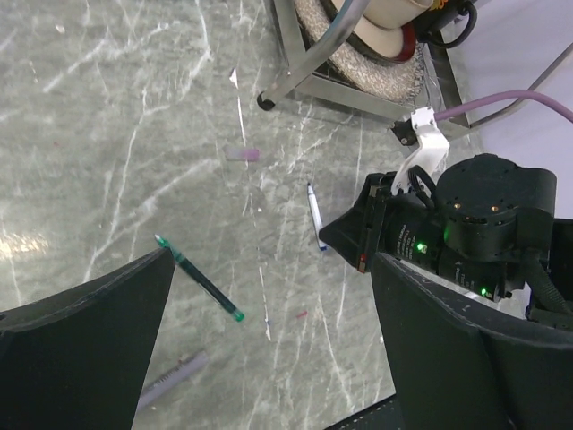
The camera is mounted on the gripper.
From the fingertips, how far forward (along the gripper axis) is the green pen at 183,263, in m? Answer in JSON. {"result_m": 0.097}
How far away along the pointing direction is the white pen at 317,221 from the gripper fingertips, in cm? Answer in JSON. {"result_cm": 19.8}
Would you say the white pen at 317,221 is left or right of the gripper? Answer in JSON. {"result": "right"}
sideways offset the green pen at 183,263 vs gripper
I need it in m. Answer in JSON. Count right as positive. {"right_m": -0.093}
